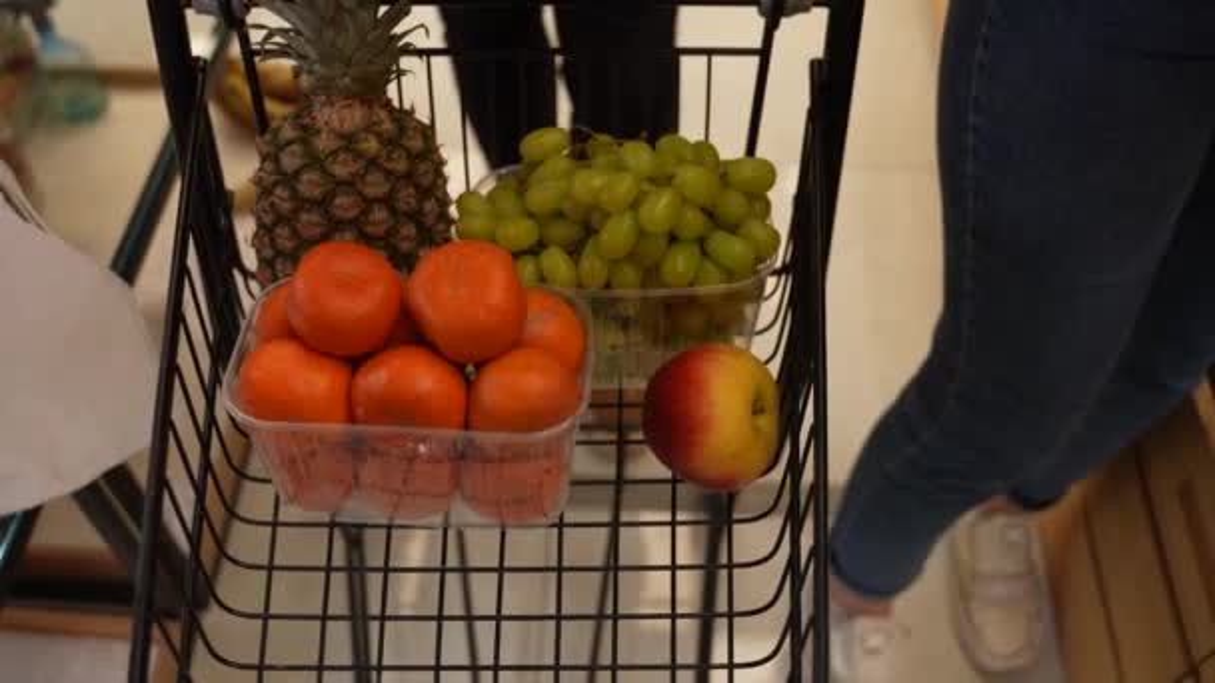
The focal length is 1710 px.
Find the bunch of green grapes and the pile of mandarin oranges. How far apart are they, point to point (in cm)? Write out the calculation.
Bunch of green grapes: pixel (628, 212), depth ≈ 99.7 cm
Pile of mandarin oranges: pixel (414, 382), depth ≈ 86.1 cm
Difference across the image ≈ 14.5 cm
Depth difference = 99.7 - 86.1 = 13.6 cm
Straight-line distance = sqrt(difference across the image^2 + depth difference^2) = sqrt(14.5^2 + 13.6^2) = 19.9 cm
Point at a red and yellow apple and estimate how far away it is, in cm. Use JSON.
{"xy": [712, 416], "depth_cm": 95.9}
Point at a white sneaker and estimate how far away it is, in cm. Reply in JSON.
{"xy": [1000, 590], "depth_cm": 160.6}
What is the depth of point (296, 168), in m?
0.966
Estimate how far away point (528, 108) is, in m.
1.457
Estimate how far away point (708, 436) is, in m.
0.966
